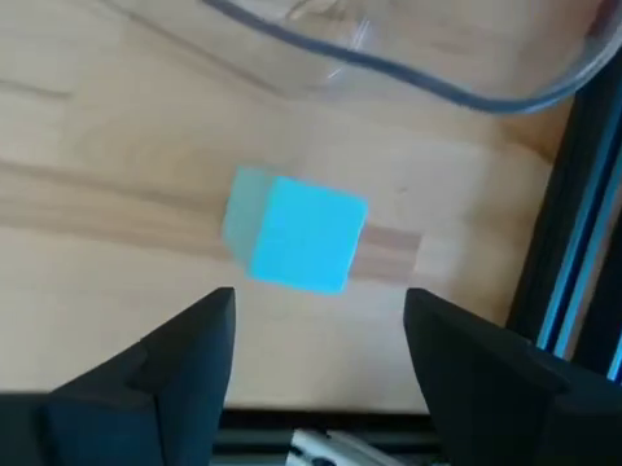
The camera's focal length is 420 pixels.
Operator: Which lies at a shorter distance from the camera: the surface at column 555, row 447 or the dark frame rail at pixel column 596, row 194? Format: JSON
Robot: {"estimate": "surface at column 555, row 447"}
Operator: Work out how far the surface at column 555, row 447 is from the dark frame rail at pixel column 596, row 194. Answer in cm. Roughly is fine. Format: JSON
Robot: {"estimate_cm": 19}
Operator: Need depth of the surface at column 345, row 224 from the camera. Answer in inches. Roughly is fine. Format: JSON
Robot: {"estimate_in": 4}
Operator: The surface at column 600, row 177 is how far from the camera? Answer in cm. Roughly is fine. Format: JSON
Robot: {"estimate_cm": 20}
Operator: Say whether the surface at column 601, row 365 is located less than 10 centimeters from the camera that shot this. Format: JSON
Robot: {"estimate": false}
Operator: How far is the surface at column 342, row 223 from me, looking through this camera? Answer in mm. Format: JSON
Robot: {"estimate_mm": 110}
